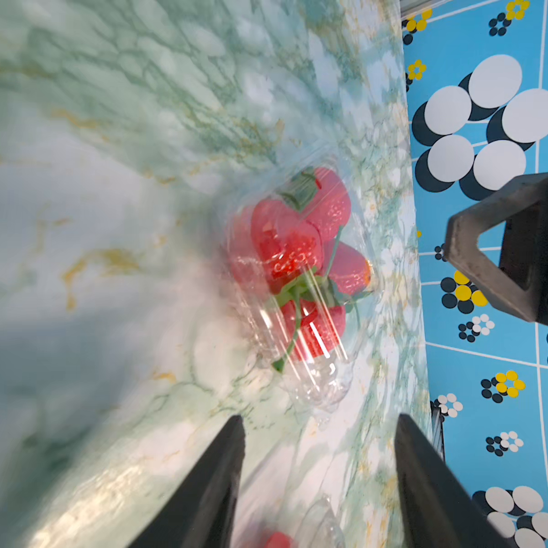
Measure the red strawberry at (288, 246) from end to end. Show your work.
Physical span ≈ 3.3 cm
Edge pixels: (269, 199), (299, 273)
Apparent span = √((299 − 269)² + (273 − 199)²) = 80 px
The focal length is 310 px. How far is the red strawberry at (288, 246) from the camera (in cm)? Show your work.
Distance = focal length × physical span / apparent span = 310 × 3.3 / 80 = 12.8 cm
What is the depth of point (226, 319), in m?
0.140
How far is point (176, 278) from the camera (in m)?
0.118
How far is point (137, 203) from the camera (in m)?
0.105
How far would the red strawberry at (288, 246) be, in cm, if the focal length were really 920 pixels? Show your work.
Distance = focal length × physical span / apparent span = 920 × 3.3 / 80 = 38.0 cm
